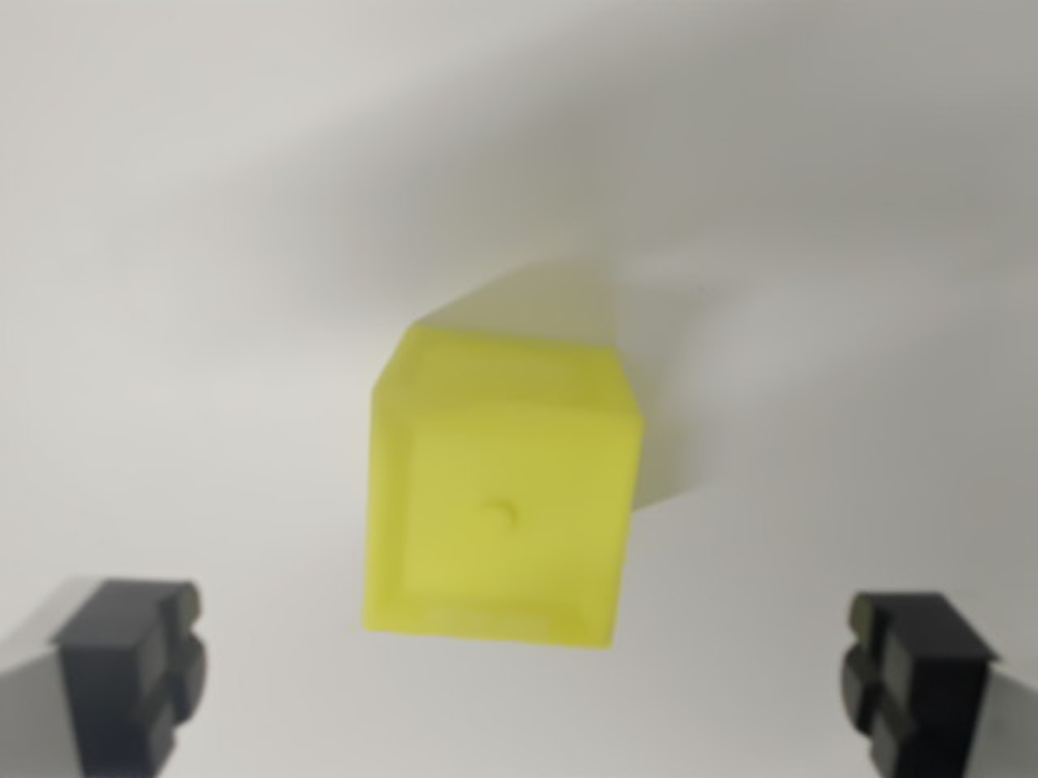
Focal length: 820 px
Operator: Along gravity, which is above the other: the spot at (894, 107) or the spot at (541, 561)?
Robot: the spot at (541, 561)
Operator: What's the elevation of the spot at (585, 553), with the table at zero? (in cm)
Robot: 5.7 cm
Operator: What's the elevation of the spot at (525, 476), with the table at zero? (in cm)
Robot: 5.7 cm
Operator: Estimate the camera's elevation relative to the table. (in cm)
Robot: 20.9 cm
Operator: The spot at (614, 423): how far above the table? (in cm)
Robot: 5.7 cm
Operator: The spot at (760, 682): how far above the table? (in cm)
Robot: 0.0 cm
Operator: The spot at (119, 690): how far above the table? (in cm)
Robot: 12.8 cm
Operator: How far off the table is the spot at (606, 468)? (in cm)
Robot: 5.8 cm
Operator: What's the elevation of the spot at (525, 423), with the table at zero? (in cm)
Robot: 5.7 cm
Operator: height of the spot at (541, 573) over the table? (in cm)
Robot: 5.8 cm
